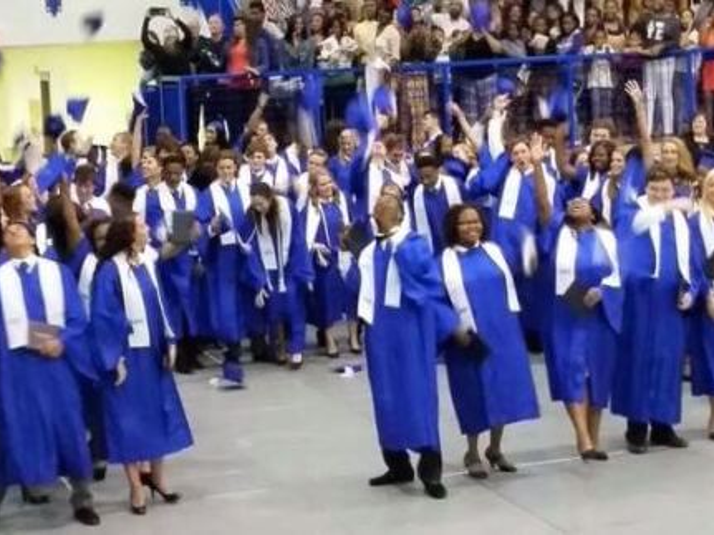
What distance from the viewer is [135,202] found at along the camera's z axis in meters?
14.0

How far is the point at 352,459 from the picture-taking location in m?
10.9

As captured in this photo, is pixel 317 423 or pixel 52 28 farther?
pixel 52 28

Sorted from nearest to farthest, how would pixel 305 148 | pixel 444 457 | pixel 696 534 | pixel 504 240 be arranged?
1. pixel 696 534
2. pixel 444 457
3. pixel 504 240
4. pixel 305 148

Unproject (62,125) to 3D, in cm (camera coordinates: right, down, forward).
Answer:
(-245, -118, 1506)

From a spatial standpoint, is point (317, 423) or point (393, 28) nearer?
point (317, 423)

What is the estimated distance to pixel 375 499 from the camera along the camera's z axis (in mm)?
9890

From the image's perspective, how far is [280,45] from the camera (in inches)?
743

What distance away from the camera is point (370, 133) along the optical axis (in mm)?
16187

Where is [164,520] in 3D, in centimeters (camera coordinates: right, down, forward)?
(-102, 135, 965)

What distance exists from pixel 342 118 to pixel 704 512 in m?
9.68

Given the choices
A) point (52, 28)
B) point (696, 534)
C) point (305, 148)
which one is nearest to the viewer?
point (696, 534)

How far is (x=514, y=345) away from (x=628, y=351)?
1.02 meters

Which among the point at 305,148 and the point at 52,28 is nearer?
the point at 305,148

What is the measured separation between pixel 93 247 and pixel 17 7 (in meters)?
11.6

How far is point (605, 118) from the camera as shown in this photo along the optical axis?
19267 mm

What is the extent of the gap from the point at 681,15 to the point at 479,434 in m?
10.4

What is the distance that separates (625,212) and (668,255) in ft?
1.82

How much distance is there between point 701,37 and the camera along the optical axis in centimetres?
1957

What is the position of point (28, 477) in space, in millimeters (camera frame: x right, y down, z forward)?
(-1687, 1082, 9318)

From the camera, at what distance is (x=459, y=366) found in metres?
10.0

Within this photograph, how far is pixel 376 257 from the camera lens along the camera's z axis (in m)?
9.82

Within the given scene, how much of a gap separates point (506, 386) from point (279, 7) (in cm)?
1125
